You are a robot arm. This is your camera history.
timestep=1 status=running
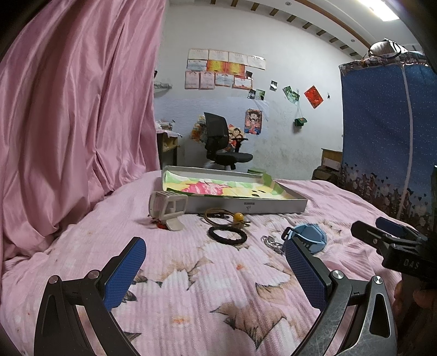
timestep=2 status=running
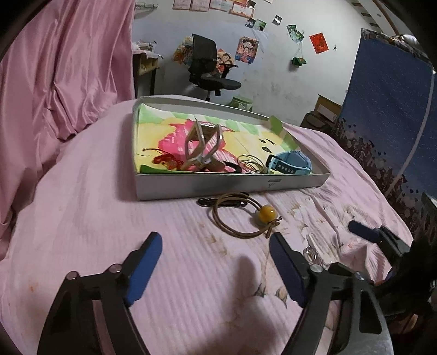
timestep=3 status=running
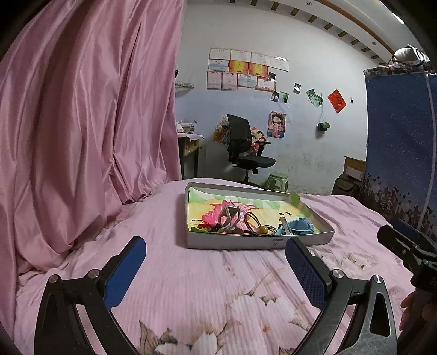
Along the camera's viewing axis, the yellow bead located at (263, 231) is 0.32 m out.
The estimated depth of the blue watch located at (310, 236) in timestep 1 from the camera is 0.24 m.
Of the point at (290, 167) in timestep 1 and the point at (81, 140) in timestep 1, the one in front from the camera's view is the point at (81, 140) in timestep 1.
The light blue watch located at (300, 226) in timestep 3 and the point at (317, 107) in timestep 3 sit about 2.48 m from each other.
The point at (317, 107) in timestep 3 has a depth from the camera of 1.95 m.
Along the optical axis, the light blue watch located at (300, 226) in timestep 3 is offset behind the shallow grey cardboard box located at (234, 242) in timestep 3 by 0.07 m.
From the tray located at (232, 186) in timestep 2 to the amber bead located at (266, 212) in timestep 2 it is 0.05 m.
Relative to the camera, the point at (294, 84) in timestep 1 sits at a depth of 2.05 m.
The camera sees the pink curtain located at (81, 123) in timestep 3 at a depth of 0.28 m.
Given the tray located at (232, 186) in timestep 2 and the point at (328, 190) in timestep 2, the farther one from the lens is the point at (328, 190) in timestep 2.
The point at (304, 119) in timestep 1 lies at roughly 2.16 m from the camera.
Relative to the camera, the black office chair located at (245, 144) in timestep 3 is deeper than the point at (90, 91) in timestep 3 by 1.51 m.
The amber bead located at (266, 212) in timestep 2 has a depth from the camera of 0.16 m.
